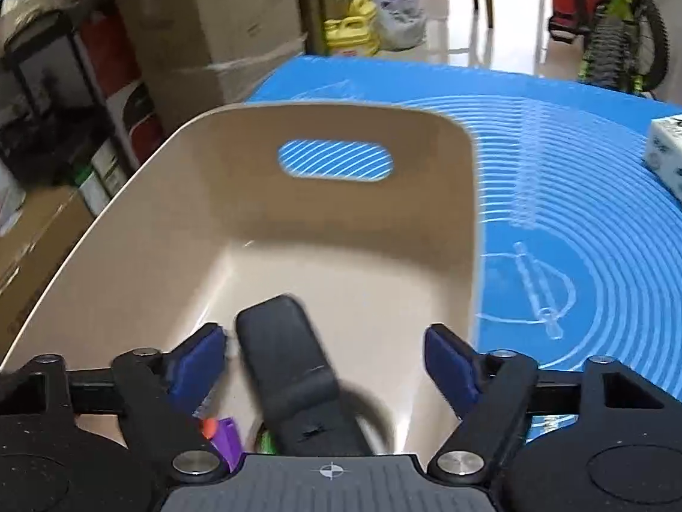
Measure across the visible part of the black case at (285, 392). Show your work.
True span ≈ 4.6 cm
Edges: (259, 405), (333, 369)
Apparent span = √((333 - 259)² + (405 - 369)²) = 82 px
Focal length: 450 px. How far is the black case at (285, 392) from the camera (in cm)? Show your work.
Distance = focal length · true span / apparent span = 450 · 4.6 / 82 = 25.2 cm
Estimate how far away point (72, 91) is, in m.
0.956
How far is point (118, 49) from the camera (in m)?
0.949
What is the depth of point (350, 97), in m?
0.530
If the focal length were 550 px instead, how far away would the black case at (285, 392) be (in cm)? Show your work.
Distance = focal length · true span / apparent span = 550 · 4.6 / 82 = 30.9 cm
